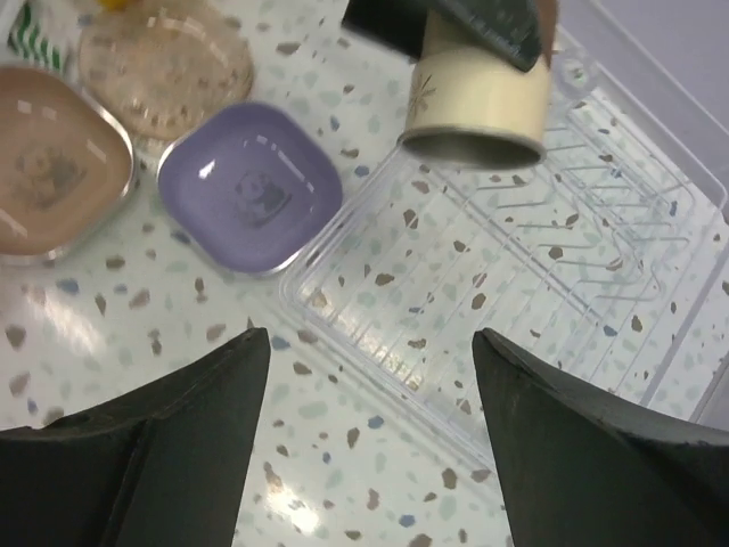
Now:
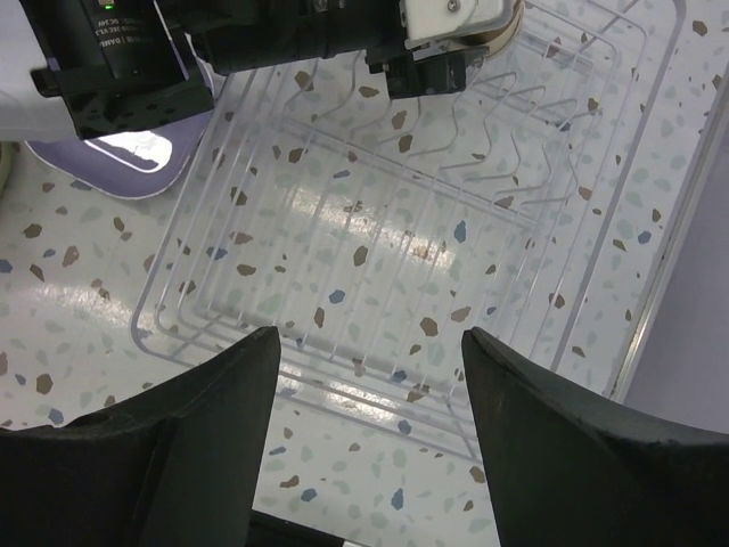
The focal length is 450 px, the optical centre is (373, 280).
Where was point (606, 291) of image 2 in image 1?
hidden
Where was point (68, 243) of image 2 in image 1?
[144, 286]
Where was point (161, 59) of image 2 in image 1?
moved
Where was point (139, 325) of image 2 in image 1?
hidden
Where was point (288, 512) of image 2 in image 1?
out of view
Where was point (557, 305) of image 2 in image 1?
hidden
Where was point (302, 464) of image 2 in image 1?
out of view
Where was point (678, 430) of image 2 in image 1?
on the gripper
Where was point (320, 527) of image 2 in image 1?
out of view
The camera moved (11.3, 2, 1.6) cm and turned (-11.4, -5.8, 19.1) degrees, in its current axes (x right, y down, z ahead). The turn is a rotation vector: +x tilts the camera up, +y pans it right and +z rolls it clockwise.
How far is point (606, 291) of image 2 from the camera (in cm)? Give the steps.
Match in image 1: hidden, so can't triangulate
Depth ≈ 46.9 cm
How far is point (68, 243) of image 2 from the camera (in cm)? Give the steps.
Match in image 1: (144, 286)
Lens distortion: small
Corrected for the turn = (144, 286) rotated by (11.4, 5.8, -19.1) degrees = (197, 264)
Shift in x = 197 - 68 = 129 px
Pixels from centre = 197 - 373 = -176 px
Depth = (focal length × move right - pixels from centre × move ahead) / shift = (450 × 11.3 - (-176) × 1.6) / 129 = (5085 - (-281.6)) / 129 = 5366.6 / 129 = 41.6 cm
